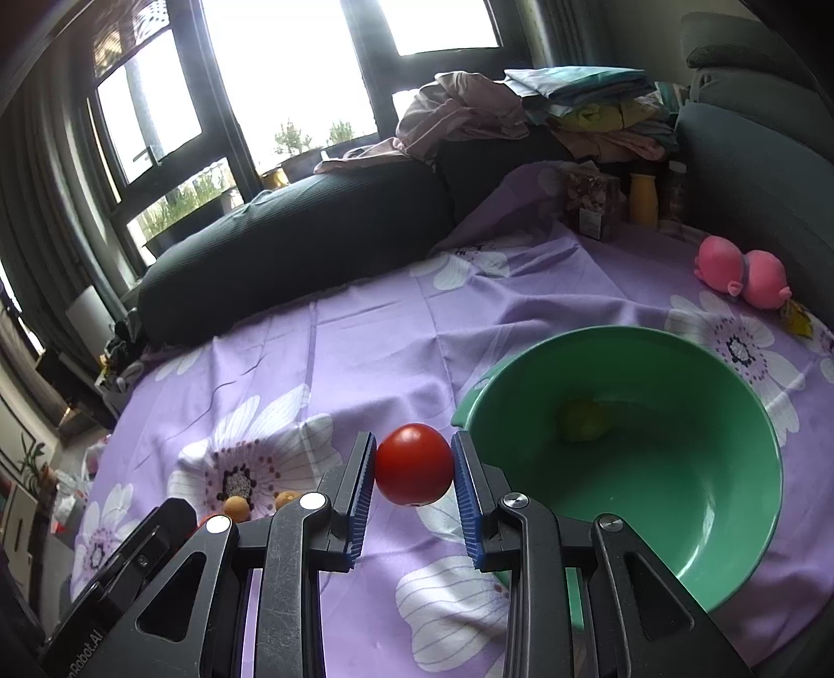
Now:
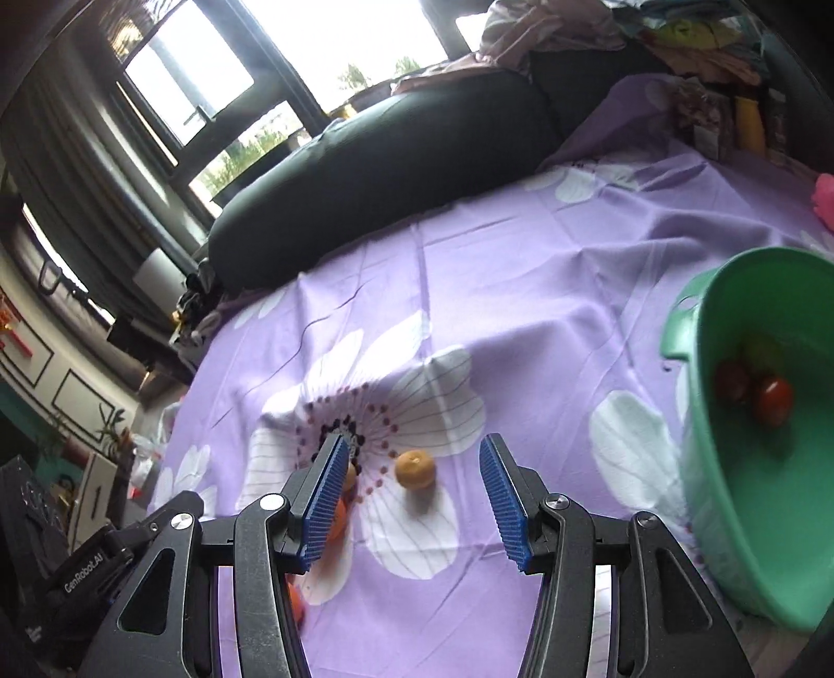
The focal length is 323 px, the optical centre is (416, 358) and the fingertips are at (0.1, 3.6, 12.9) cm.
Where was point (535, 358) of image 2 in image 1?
[378, 425]
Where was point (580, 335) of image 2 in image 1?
[415, 408]
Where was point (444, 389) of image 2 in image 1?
[312, 446]
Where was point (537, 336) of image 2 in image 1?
[382, 409]
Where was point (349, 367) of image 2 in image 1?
[246, 426]
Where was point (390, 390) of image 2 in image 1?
[274, 445]
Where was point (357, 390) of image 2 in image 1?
[251, 444]
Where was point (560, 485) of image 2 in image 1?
[391, 517]
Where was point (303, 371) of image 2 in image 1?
[211, 426]
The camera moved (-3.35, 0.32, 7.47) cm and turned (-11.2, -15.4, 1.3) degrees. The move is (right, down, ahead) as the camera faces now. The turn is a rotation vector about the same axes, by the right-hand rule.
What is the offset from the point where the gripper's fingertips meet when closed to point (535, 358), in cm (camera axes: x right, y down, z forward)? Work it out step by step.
Match in image 1: (378, 425)
Lens distortion: too large to triangulate
Estimated depth ~ 19.5 cm
Right of the camera ~ 7.6 cm
Down from the camera ~ 0.0 cm
Offset = (right, down, depth) - fingertips = (7.6, 0.0, 19.5) - (0.1, 3.6, 12.9) = (7.5, -3.6, 6.6) cm
Between the fingers? no
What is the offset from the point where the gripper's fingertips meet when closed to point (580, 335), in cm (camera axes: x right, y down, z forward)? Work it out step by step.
Match in image 1: (415, 408)
Lens distortion: too large to triangulate
Estimated depth ~ 18.3 cm
Right of the camera ~ 10.3 cm
Down from the camera ~ -1.5 cm
Offset = (right, down, depth) - fingertips = (10.3, -1.5, 18.3) - (0.1, 3.6, 12.9) = (10.2, -5.1, 5.4) cm
Between the fingers? no
